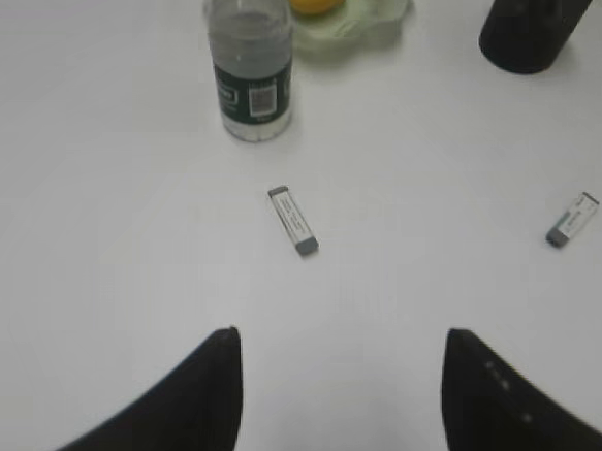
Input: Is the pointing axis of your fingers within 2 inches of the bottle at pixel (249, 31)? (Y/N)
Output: N
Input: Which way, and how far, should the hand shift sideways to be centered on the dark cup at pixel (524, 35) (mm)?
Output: Right: 168 millimeters
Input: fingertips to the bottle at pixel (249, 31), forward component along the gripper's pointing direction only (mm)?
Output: Around 261 millimeters
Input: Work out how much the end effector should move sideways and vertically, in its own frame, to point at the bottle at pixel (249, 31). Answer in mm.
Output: Left: 58 millimeters, then up: 74 millimeters
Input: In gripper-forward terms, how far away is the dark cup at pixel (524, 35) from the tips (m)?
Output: Around 0.389 meters
